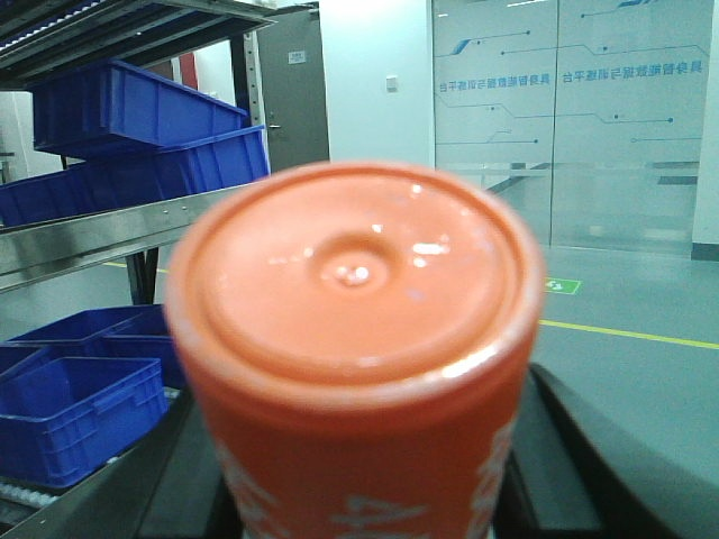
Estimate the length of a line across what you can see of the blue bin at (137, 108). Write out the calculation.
Physical span ≈ 18.2 cm
Edges: (130, 65), (144, 150)
Span in the image = √((144 − 130)² + (150 − 65)²) = 86 px
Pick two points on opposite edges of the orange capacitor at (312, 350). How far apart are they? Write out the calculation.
Physical span ≈ 4.4 cm
Edges: (179, 350), (529, 350)
Span in the image = 529 − 179 = 350 px
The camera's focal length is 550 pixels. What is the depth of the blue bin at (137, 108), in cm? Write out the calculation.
Distance from the camera = focal length × physical span / span in the image = 550 × 18.2 / 86 = 116.4 cm
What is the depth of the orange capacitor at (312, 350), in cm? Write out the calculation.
Distance from the camera = focal length × physical span / span in the image = 550 × 4.4 / 350 = 6.9 cm
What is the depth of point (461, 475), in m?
0.07
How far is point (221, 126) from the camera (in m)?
1.69
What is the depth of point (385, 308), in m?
0.07
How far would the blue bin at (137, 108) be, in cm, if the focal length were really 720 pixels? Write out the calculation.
Distance from the camera = focal length × physical span / span in the image = 720 × 18.2 / 86 = 152.4 cm
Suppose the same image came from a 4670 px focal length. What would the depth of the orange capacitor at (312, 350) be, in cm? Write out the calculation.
Distance from the camera = focal length × physical span / span in the image = 4670 × 4.4 / 350 = 58.7 cm
